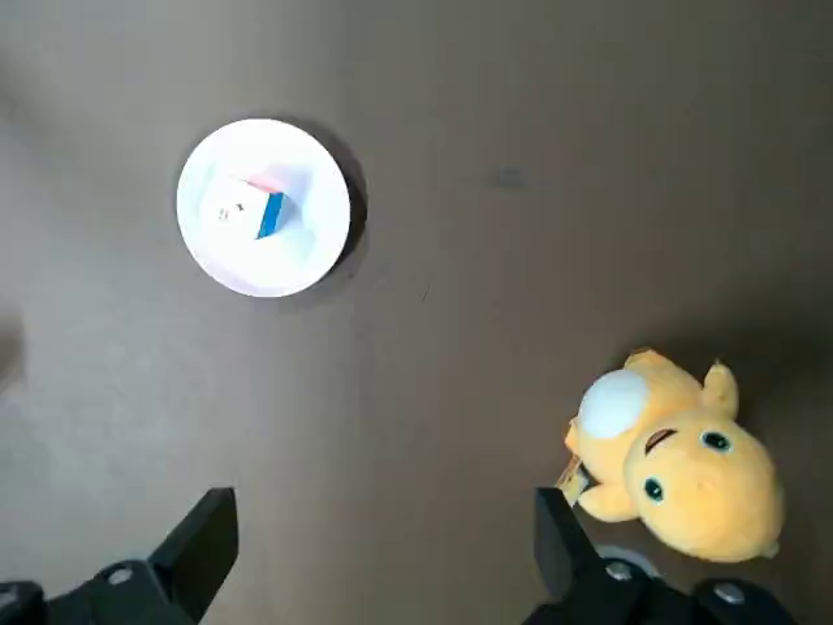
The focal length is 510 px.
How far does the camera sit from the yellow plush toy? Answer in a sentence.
I'd estimate 388 millimeters.
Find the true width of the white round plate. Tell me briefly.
Maybe 188 millimeters.
